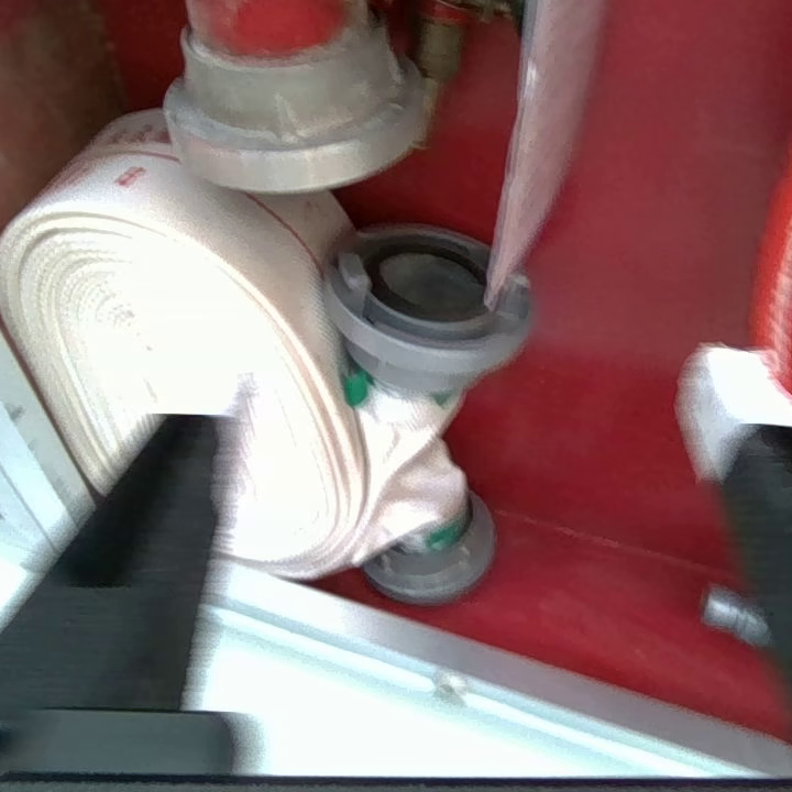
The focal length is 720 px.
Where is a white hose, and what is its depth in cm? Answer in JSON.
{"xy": [156, 267], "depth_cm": 32.9}
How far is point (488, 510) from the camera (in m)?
0.579
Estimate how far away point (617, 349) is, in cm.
42.8
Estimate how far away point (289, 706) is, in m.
0.436
